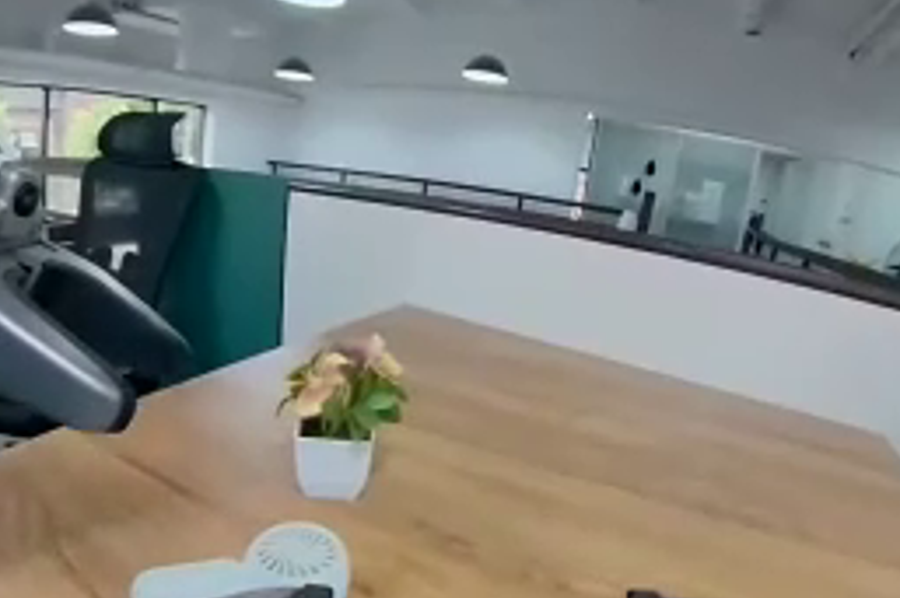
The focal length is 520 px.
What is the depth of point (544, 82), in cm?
578.7
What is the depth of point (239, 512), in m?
0.423
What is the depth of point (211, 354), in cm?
148.0
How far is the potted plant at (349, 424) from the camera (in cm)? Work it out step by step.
Physical size ≈ 12.6 cm
Edge pixels: (331, 348), (363, 484)
Size in pixels = sqrt((363 - 331)^2 + (484 - 348)^2) = 140 px
Depth = focal length * physical size / size in pixels = 520 * 12.6 / 140 = 46.8 cm
